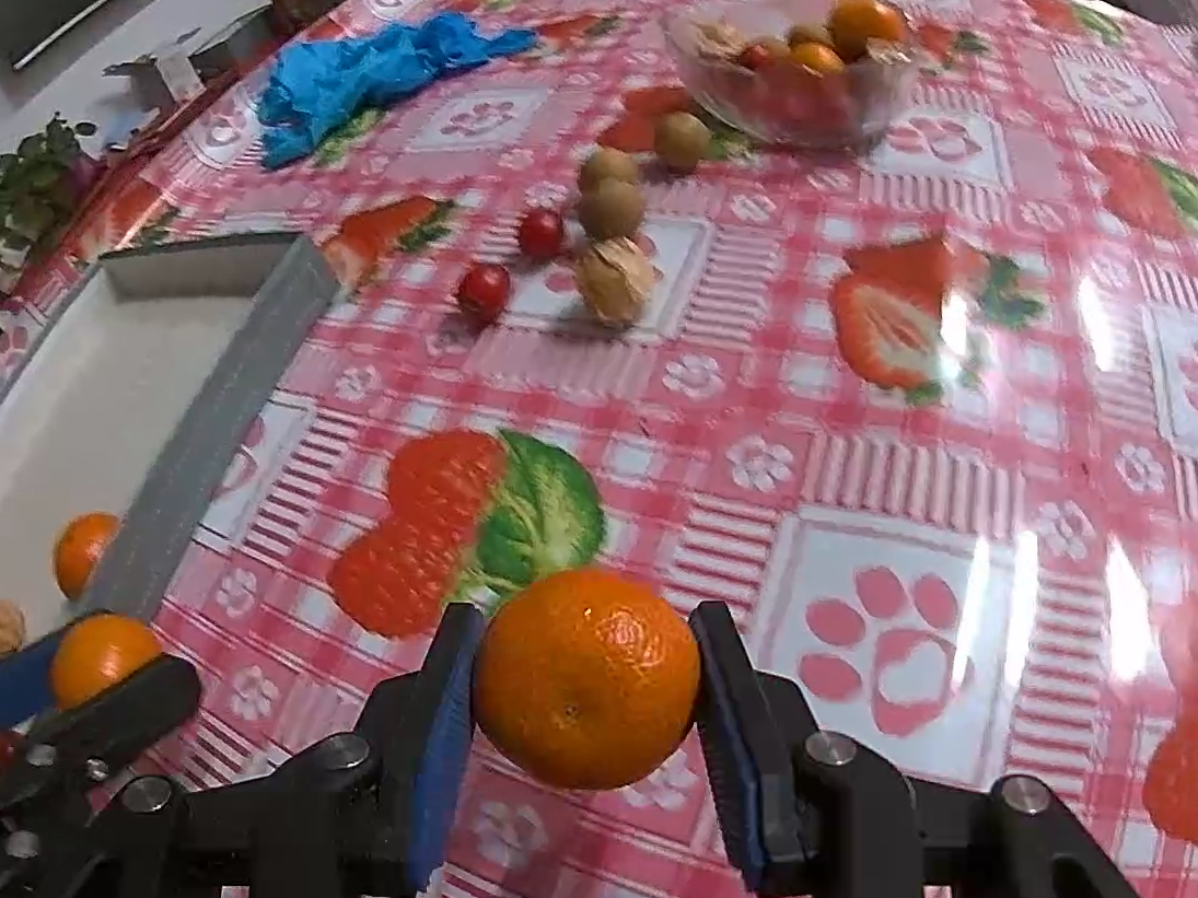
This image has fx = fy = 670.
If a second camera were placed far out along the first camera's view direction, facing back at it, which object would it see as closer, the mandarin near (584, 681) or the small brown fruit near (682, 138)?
the small brown fruit
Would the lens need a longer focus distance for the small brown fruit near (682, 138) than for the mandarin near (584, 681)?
yes
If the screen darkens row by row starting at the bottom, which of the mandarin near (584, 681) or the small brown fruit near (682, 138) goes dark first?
the mandarin
